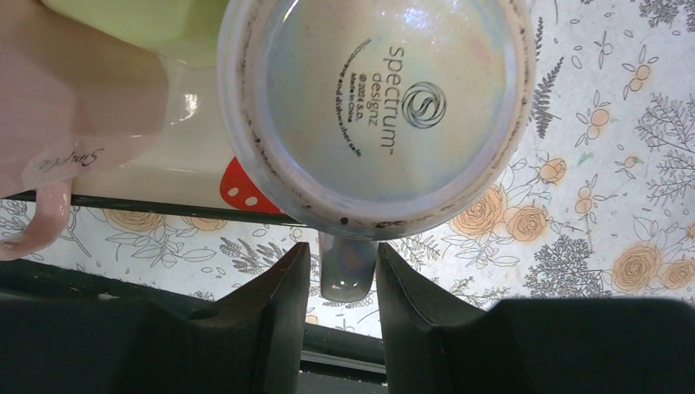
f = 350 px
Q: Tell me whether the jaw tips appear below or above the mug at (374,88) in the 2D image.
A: below
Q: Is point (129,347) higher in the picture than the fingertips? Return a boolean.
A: false
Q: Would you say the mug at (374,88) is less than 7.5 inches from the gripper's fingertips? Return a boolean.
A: true
